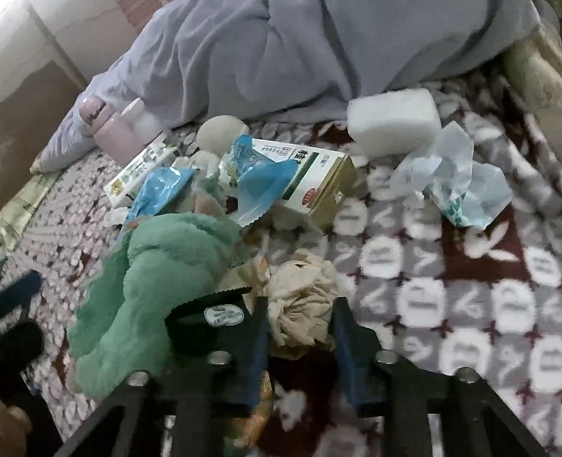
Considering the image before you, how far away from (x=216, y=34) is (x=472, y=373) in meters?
0.309

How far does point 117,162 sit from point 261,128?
0.298 meters

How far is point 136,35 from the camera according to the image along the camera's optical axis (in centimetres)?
117.0

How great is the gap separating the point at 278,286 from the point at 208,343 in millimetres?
39

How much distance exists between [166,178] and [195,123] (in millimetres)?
228

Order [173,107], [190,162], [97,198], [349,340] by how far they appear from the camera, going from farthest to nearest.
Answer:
[97,198]
[173,107]
[190,162]
[349,340]

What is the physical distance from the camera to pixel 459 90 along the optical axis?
0.176 meters

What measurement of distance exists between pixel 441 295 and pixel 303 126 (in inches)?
7.69

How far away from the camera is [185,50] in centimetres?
24.5

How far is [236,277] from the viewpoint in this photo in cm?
12.4

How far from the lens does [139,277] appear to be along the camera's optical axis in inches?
4.20

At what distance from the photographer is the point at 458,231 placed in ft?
0.433

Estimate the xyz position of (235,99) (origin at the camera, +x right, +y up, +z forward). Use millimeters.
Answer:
(-51, 139, 267)

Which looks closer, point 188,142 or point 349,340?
point 349,340

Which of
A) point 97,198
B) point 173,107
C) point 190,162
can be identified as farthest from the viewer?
point 97,198

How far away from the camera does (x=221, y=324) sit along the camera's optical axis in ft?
0.339

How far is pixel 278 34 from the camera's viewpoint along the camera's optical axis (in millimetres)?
194

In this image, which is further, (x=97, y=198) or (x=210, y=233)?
(x=97, y=198)

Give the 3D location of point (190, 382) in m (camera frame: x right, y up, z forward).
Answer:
(-0.028, -0.045, 0.068)

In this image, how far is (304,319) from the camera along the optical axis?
0.108 meters

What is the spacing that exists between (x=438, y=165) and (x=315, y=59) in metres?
0.142

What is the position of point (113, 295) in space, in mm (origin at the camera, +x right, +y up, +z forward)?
(-83, -32, 112)

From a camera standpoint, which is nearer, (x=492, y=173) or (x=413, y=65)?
(x=492, y=173)
